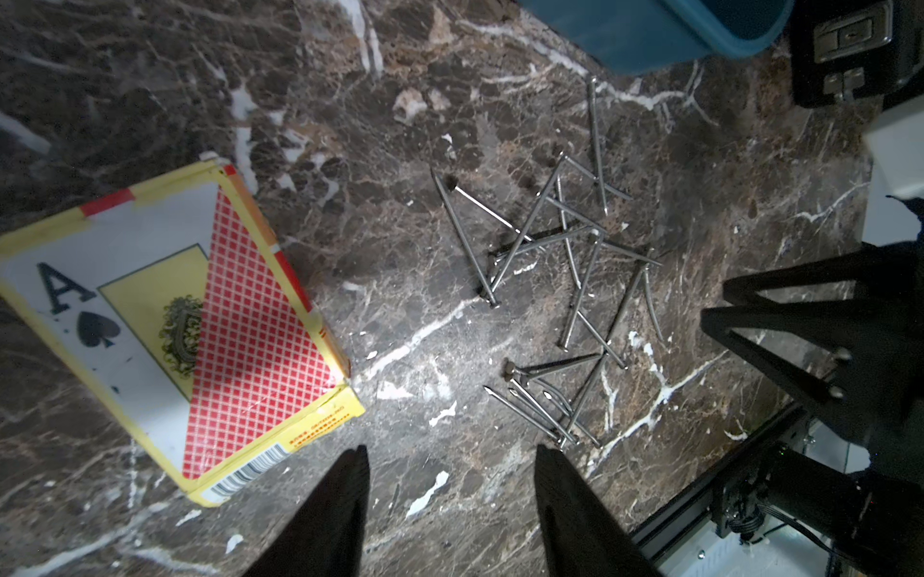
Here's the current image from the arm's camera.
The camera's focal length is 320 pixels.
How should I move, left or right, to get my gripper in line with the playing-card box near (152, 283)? left
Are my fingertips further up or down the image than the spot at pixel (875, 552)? up
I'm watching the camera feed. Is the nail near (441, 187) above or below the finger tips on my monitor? above
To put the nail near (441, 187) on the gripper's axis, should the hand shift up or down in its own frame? up
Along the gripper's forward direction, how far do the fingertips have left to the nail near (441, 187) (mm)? 99 millimeters
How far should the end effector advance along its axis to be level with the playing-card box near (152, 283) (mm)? 30 millimeters
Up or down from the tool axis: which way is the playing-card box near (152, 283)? up
